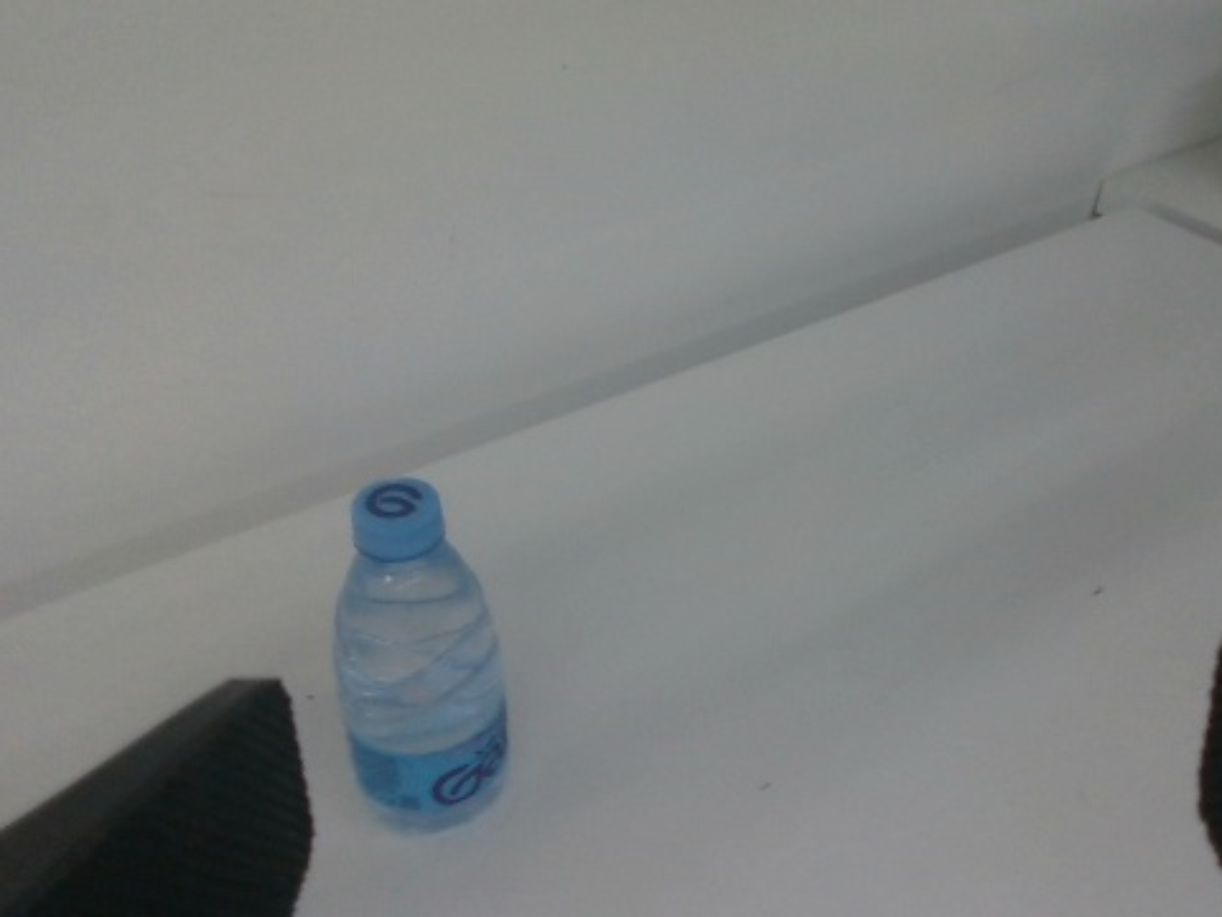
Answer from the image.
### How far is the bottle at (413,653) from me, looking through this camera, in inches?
17.1

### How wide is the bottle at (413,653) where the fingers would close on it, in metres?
0.060

